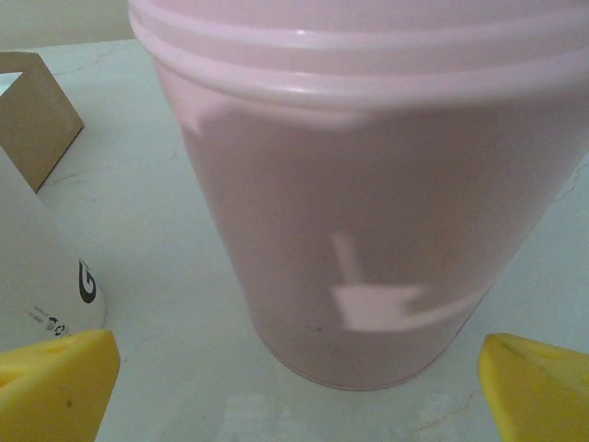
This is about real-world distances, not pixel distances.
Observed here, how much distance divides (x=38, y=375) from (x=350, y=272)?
6.5cm

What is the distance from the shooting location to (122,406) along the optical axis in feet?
0.500

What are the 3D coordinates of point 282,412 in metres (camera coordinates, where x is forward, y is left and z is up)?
(0.146, 0.004, -0.078)

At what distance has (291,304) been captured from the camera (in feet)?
0.335

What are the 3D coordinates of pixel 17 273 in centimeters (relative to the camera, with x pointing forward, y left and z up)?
(12.3, 9.4, -1.8)

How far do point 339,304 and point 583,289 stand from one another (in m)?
0.147

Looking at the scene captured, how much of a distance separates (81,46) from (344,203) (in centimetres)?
45.2

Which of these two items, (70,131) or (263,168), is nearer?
(263,168)

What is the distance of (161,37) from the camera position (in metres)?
0.056

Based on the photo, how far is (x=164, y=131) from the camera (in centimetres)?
27.8

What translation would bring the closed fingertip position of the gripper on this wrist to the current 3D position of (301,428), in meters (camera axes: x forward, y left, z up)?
(0.048, -0.002, -0.048)

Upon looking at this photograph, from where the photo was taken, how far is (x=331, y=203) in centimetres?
6.3

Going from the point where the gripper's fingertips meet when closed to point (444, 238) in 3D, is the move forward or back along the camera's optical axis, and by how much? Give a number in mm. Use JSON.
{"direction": "back", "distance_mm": 25}

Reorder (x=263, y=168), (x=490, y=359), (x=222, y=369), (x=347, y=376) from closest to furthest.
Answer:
(x=263, y=168) < (x=490, y=359) < (x=347, y=376) < (x=222, y=369)

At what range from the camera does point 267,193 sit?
6.8 centimetres

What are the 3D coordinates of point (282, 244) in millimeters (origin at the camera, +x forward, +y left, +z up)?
(79, 2, -5)

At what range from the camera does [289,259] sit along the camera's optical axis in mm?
83

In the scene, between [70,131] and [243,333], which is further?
[70,131]

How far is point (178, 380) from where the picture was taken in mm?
158

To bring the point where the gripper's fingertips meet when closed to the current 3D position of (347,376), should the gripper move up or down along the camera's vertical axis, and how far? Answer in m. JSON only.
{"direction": "down", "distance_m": 0.025}

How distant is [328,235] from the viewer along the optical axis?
2.80 inches

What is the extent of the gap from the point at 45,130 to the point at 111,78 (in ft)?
0.369

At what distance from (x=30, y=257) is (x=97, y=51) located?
34.0 cm

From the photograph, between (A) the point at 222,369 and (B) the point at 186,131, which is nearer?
(B) the point at 186,131

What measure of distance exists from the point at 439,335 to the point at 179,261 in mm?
137

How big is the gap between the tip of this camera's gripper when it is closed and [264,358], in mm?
73

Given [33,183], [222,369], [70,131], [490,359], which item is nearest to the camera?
[490,359]
